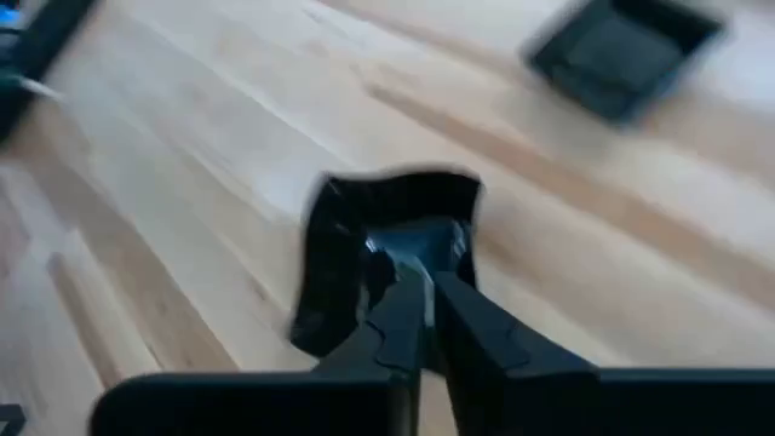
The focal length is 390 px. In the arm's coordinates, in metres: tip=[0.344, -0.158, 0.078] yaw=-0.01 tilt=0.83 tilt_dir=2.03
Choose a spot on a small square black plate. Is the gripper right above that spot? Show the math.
Small square black plate: at (614, 55)
Where the gripper would land: (499, 317)
Gap right in the image ≈ 0.069 m
Gap up in the image ≈ 0.120 m
Image right, in the arm's axes = (cos(yaw), sin(yaw)) = (cos(-0.01), sin(-0.01)) = (1.000, -0.010)
Image up, in the arm's axes = (-sin(yaw), cos(yaw)) = (0.010, 1.000)
Move = gap right × image right + gap up × image up = 0.069 × (1.000, -0.010) + 0.120 × (0.010, 1.000) = (0.070, 0.119) m
New position = tip + move = (0.344, -0.158) + (0.070, 0.119) = (0.414, -0.039) m
Length of the move = √(0.070² + 0.119²) = 0.138 m
Lined up (within 0.02 m)? 0.138 ≥ 0.02, so no
